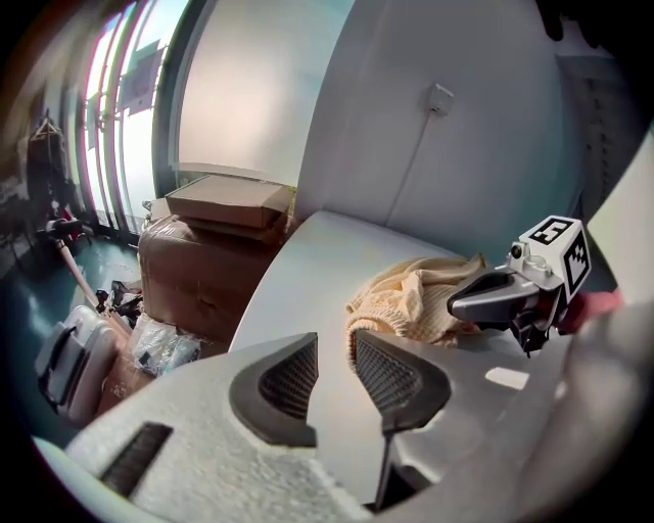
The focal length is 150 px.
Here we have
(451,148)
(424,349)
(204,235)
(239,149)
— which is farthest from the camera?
(239,149)

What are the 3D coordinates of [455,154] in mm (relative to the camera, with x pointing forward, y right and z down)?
(418, 467, -391)

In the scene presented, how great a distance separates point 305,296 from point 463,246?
0.835 m

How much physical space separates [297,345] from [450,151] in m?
0.722

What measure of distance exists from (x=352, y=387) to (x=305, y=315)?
0.095m

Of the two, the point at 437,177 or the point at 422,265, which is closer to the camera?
the point at 422,265

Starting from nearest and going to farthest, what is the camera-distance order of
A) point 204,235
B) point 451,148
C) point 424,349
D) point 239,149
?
point 424,349, point 204,235, point 451,148, point 239,149

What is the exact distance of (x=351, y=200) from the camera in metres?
0.529

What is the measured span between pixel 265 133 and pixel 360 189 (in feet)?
1.932

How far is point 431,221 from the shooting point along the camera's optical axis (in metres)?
0.571

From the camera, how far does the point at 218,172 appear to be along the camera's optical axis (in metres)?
0.701

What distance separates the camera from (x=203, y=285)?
0.306 m

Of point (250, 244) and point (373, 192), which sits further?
point (373, 192)

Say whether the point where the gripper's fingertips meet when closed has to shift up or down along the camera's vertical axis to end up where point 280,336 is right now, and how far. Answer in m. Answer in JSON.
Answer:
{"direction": "down", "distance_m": 0.029}

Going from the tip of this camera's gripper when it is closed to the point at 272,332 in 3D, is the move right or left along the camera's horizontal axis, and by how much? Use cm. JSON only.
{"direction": "left", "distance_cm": 7.0}

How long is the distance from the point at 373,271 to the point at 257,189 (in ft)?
1.162

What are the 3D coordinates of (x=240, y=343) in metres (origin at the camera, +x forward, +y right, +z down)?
(0.129, -0.090, 0.085)

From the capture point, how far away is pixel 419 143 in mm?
412

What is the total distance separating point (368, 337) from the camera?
0.086 meters

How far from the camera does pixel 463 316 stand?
5.21 inches

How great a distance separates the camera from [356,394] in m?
0.117

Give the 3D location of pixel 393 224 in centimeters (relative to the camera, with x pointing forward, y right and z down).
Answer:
(58.0, 25.0, -13.7)

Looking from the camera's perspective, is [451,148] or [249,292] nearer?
[249,292]

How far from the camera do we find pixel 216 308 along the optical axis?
1.051 ft

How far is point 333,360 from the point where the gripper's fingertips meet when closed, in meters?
0.061

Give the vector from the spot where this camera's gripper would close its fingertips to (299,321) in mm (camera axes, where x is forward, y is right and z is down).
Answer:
(60, -44, 20)

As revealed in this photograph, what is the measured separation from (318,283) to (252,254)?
175 mm
